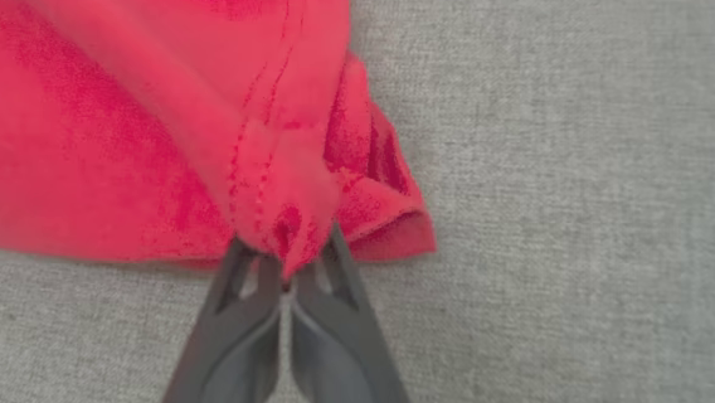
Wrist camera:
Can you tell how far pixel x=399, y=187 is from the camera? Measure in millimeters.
Estimated at 140 millimeters.

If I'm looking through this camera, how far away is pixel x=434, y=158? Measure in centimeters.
Roughly 14.7 centimeters from the viewpoint.

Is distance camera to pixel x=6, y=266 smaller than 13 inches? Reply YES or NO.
YES

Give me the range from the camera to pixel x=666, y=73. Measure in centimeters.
I'd estimate 14.2 centimeters.

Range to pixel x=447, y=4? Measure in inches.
Maybe 6.3 inches.

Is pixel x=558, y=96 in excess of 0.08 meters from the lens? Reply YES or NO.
YES

